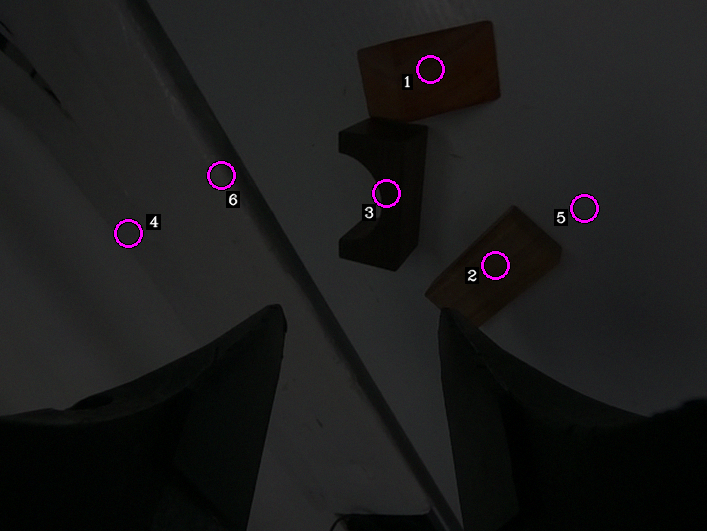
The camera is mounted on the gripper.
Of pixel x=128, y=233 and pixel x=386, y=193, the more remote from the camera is pixel x=128, y=233.
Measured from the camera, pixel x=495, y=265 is 8.1 inches away.
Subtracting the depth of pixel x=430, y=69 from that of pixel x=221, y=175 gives 3.6 inches.
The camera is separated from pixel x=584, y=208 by 7.6 inches.
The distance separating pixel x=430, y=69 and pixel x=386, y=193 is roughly 2.0 inches.
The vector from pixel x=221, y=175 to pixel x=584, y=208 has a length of 7.3 inches.
